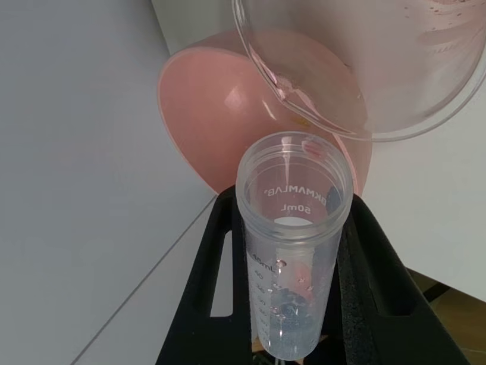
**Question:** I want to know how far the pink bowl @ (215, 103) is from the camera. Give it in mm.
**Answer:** approx. 285 millimeters

